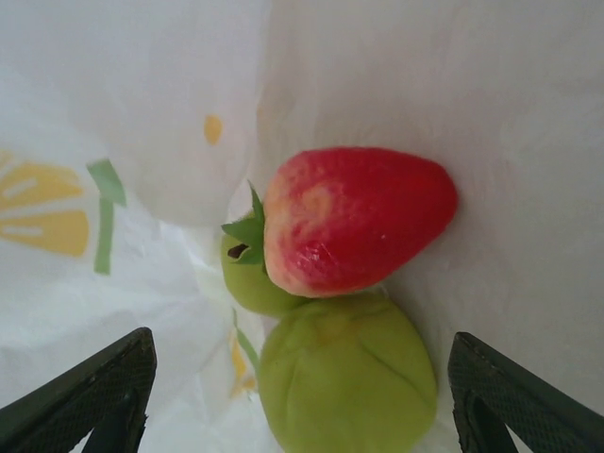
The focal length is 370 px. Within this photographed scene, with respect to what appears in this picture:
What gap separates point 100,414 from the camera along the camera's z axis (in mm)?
75

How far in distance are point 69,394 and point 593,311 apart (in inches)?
5.08

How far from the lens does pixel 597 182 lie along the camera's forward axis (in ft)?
0.33

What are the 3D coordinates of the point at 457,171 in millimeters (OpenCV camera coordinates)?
(58, -20, 137)

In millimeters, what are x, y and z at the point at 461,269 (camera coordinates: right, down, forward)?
(61, 17, 139)

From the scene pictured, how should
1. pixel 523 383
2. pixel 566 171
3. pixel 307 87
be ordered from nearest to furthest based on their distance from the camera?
1. pixel 523 383
2. pixel 566 171
3. pixel 307 87

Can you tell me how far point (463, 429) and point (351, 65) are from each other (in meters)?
0.16

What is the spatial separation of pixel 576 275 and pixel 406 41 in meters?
0.11

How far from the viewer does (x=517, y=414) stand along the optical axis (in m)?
0.07

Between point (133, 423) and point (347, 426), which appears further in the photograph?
point (347, 426)

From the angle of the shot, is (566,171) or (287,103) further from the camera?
(287,103)

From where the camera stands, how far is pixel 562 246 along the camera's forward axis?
108 mm

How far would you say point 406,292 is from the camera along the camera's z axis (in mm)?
166

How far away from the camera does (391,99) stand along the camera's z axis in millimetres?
163

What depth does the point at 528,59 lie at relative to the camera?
112 mm

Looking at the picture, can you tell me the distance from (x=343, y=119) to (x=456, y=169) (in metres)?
0.07

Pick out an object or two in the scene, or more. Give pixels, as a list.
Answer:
- red strawberry [354, 222]

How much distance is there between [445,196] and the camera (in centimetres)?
13.0
